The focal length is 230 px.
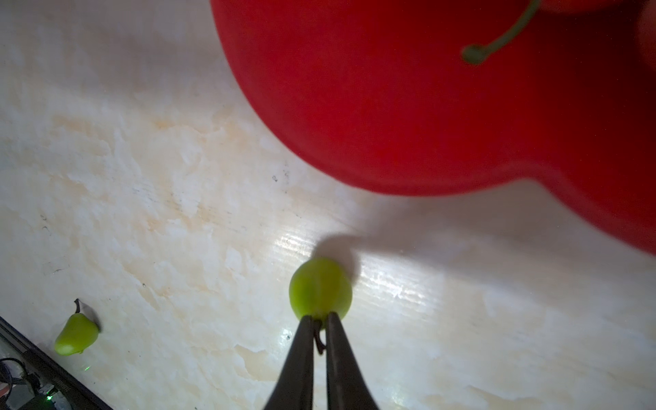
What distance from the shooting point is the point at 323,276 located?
111mm

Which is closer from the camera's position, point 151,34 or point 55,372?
point 151,34

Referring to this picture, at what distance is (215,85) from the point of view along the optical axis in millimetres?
124

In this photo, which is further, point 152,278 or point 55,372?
point 55,372

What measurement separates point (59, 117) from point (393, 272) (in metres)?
0.267

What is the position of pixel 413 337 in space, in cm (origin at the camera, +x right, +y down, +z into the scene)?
(4.9, 6.9, 11.9)

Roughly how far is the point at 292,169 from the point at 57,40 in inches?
7.67

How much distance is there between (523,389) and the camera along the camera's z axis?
0.347ft

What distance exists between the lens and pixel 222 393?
19.6cm

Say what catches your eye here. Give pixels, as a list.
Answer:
- thin dark stem (318, 341)

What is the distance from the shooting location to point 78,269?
23.4cm

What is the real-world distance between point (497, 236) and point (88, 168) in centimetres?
27.6

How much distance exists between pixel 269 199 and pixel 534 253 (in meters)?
0.121

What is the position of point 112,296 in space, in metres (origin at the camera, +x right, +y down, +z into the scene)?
(-0.200, 0.092, 0.222)

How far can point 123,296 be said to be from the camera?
0.706 feet

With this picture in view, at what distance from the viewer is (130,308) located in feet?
0.708

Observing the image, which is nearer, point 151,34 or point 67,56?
point 151,34

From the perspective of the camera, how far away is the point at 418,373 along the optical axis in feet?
0.405
